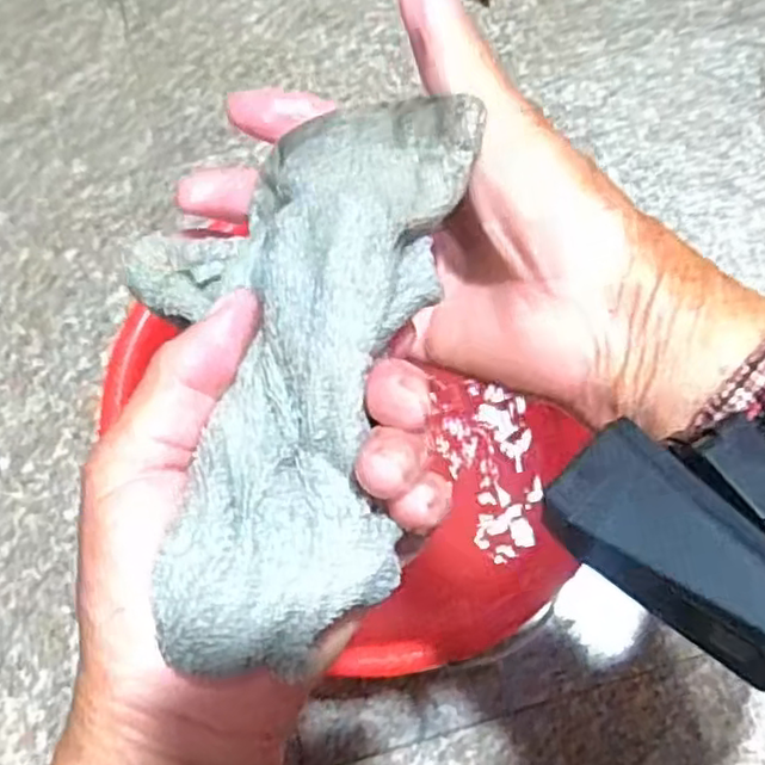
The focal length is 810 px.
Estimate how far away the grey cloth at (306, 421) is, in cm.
21.1
